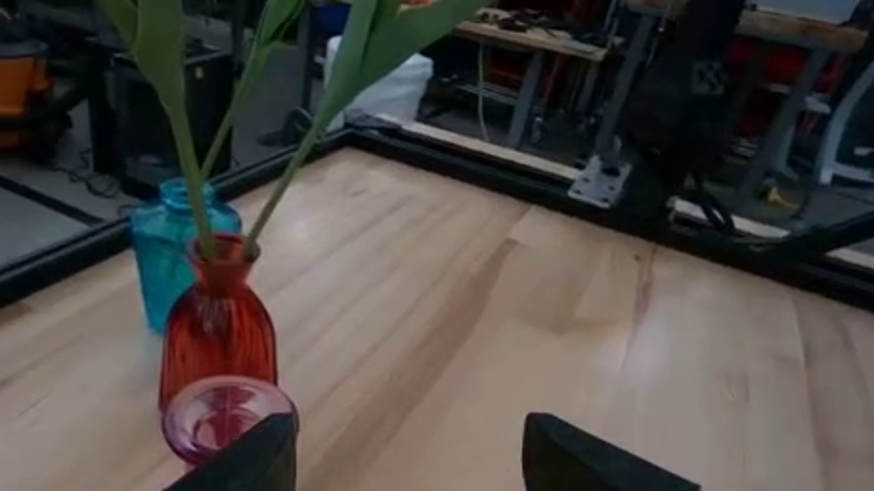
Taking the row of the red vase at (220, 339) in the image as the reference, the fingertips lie below it.
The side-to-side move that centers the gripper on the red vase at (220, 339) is 8.1 centimetres left.
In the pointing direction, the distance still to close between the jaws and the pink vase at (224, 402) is 5.3 centimetres.
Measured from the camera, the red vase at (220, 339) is 31.9 centimetres away.
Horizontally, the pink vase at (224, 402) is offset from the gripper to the left.
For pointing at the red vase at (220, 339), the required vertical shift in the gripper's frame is down.
